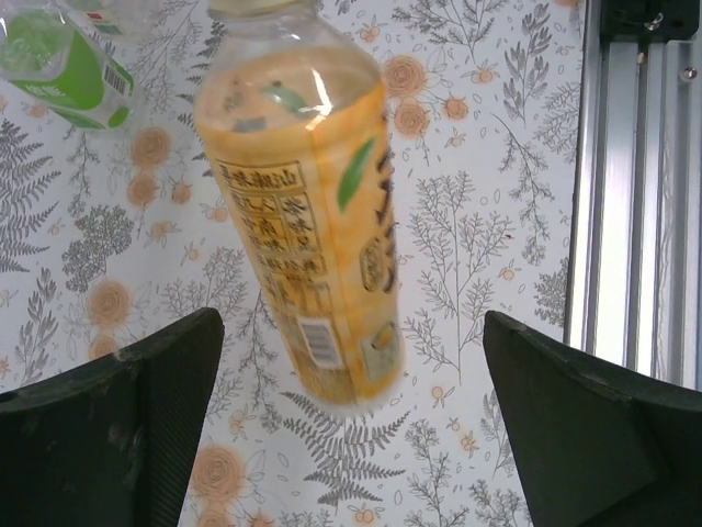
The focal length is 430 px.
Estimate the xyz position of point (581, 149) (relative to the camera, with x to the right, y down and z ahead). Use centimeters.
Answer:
(19.0, -9.3, 34.5)

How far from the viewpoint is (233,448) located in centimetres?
34.3

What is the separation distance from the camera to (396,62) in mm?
377

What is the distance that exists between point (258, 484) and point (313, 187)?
0.293m

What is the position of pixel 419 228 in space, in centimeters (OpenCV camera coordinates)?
(5.9, -2.9, 35.1)

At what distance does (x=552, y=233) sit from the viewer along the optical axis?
0.337 meters

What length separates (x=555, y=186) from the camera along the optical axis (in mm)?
342

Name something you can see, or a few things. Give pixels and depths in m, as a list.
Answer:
- green-labelled bottle (60, 60): 0.304 m

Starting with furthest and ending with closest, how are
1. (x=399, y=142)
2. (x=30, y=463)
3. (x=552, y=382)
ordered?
(x=399, y=142), (x=552, y=382), (x=30, y=463)

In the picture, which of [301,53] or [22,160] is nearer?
[301,53]

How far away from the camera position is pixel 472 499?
31.5 cm

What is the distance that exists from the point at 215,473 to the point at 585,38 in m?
0.471

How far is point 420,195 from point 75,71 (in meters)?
0.279

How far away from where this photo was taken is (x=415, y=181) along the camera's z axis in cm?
35.8

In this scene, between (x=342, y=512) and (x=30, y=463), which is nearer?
(x=30, y=463)

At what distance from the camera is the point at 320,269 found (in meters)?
0.149

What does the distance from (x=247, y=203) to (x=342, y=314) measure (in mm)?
57

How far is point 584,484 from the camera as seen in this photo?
8.7cm
